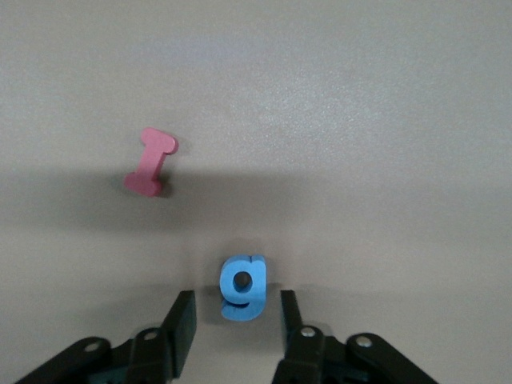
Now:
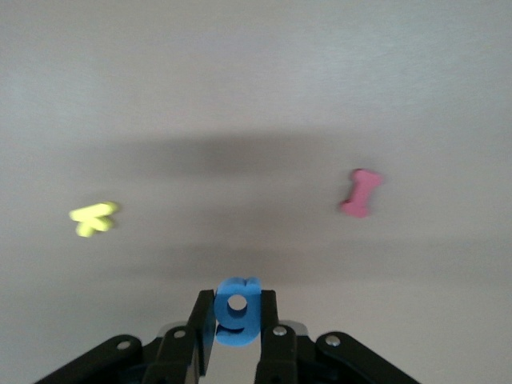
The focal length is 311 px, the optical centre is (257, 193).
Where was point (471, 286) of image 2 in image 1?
[319, 297]
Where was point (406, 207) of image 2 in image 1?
[235, 185]
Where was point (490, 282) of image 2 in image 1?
[340, 291]
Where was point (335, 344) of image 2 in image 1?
on the gripper
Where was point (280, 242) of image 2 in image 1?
[65, 228]
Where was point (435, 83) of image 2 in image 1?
[269, 25]
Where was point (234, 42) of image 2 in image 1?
out of view
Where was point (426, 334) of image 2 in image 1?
[266, 365]
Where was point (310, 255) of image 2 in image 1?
[107, 249]
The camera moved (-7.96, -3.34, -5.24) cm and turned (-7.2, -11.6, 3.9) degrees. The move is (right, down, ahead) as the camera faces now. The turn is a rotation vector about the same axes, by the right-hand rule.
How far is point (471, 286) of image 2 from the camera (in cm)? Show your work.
In image 1: (319, 297)
Lens distortion: small
Corrected for the turn = (319, 297) rotated by (7.2, 11.6, -3.9) degrees = (391, 254)
Parallax in x = 391 − 471 = -80 px
Pixels from centre = 391 − 257 = 134 px
Depth = (focal length × move right − pixels from centre × move ahead) / parallax = (311 × (-7.96) − 134 × (-5.24)) / (-80) = (-2475.56 − (-702.16)) / (-80) = -1773.4 / (-80) = 22.2 cm
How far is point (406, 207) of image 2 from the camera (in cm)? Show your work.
In image 1: (235, 185)
Lens distortion: small
Corrected for the turn = (235, 185) rotated by (7.2, 11.6, -3.9) degrees = (297, 145)
Parallax in x = 297 − 406 = -109 px
Pixels from centre = 297 − 257 = 40 px
Depth = (focal length × move right − pixels from centre × move ahead) / parallax = (311 × (-7.96) − 40 × (-5.24)) / (-109) = (-2475.56 − (-209.6)) / (-109) = -2265.96 / (-109) = 20.8 cm
